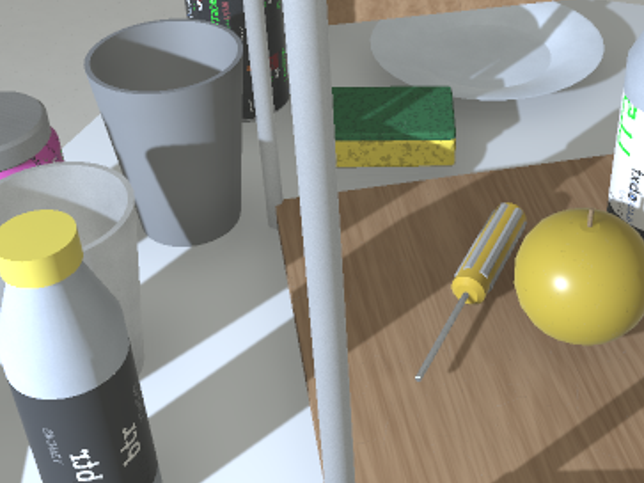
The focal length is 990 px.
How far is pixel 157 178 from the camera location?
56.4 cm

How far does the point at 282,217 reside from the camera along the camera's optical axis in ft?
1.938

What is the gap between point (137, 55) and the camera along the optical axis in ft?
1.935

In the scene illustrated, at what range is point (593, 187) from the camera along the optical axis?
59.5cm

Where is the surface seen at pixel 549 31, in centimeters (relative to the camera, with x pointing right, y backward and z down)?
(18.3, -77.3, -16.9)

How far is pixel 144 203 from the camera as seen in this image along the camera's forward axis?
23.06 inches

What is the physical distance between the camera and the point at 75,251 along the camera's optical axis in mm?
374

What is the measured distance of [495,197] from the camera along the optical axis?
0.593 m

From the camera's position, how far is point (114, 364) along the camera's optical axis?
1.313 ft

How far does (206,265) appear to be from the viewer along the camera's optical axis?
1.931 feet
